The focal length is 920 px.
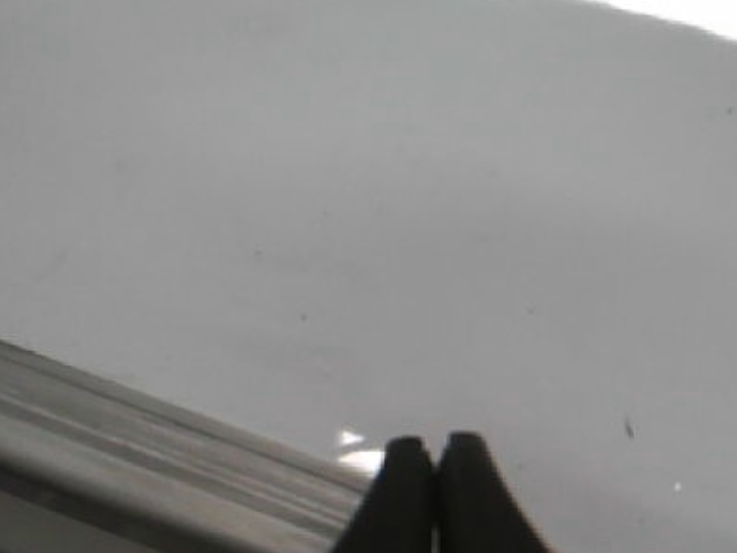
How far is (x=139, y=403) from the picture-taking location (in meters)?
0.174

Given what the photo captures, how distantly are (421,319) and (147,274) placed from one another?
0.054 m

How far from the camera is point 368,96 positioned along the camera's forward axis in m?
0.179

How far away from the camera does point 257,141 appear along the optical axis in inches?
7.12

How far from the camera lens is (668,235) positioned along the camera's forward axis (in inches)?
6.73

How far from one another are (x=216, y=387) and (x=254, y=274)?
0.022m

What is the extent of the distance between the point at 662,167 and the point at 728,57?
0.025 m

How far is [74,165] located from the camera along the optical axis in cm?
18.5

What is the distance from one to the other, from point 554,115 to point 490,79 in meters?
0.014

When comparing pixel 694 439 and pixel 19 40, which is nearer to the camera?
pixel 694 439

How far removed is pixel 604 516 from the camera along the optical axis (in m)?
0.166

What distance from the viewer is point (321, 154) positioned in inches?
7.05

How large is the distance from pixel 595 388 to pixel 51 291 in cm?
10.5

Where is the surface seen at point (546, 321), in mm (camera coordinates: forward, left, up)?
(172, -34, -9)

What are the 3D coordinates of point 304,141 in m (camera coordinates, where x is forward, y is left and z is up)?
(0.180, 0.012, 0.026)

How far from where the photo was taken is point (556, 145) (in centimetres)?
17.4

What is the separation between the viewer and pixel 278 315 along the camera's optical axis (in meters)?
0.178

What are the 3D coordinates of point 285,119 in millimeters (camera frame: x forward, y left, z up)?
(180, 16, 31)
